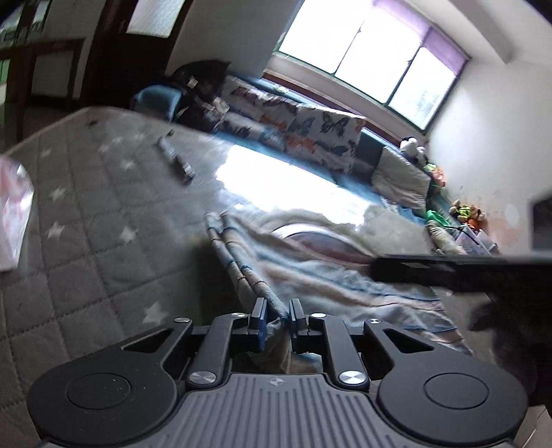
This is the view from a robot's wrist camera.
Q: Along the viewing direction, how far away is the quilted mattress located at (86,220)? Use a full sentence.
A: The camera is separated from the quilted mattress located at (86,220) by 229 mm.
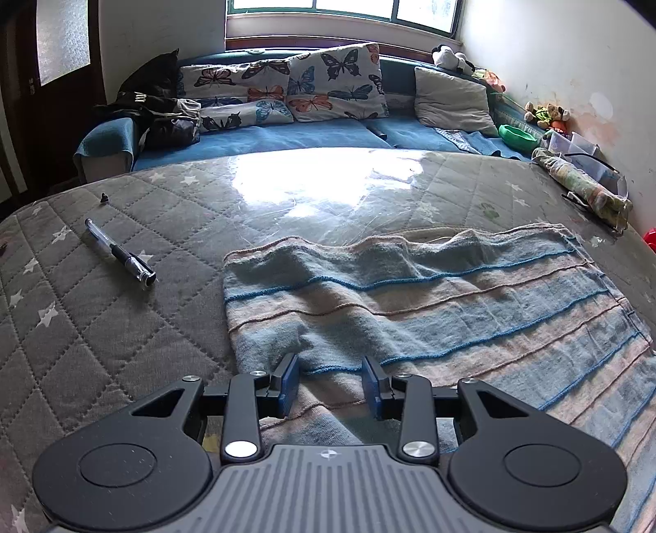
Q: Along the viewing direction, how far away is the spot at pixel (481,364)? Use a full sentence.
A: The camera is separated from the spot at pixel (481,364) by 182 mm.
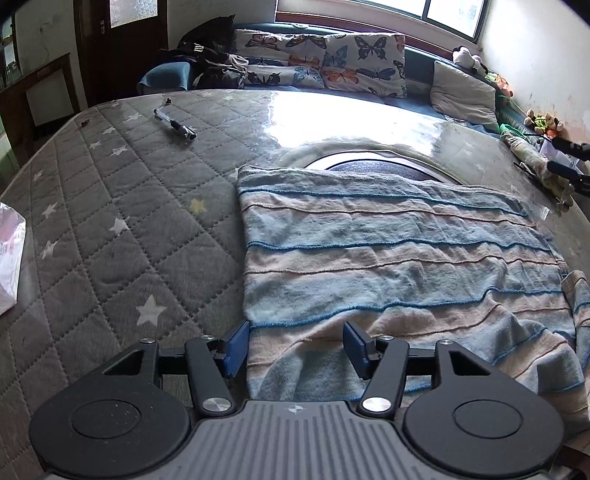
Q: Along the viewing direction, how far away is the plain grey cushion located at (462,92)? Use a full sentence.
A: The camera is separated from the plain grey cushion located at (462,92) by 1470 mm.
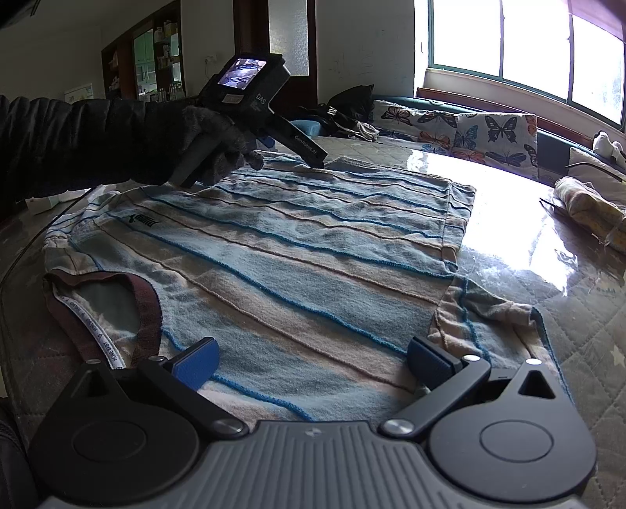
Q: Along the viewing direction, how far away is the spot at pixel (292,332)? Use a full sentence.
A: The camera is separated from the spot at pixel (292,332) by 162 mm.
